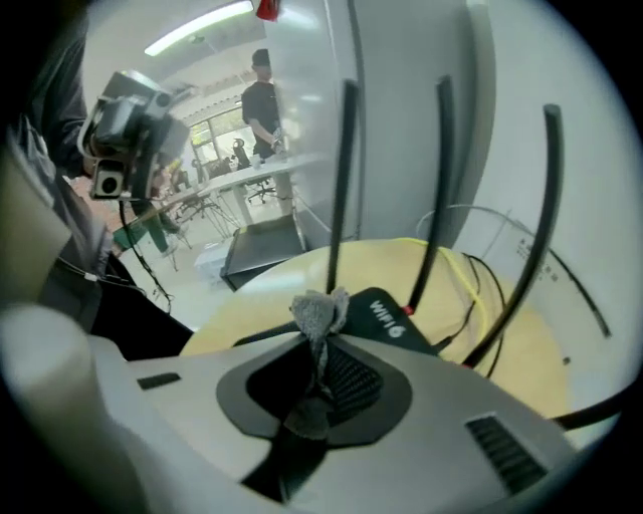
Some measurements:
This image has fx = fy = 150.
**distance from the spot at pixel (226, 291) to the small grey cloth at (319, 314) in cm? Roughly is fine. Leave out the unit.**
136

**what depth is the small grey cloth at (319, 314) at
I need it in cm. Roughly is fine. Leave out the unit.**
10

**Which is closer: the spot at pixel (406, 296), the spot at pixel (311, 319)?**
spot at pixel (311, 319)

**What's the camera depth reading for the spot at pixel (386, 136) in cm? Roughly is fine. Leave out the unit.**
23

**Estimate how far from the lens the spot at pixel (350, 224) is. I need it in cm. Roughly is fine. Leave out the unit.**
34

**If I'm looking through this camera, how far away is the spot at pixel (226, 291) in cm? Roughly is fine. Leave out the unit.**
116

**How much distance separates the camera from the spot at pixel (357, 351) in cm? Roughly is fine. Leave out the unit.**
8

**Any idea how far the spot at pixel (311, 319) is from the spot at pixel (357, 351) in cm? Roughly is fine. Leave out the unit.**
4

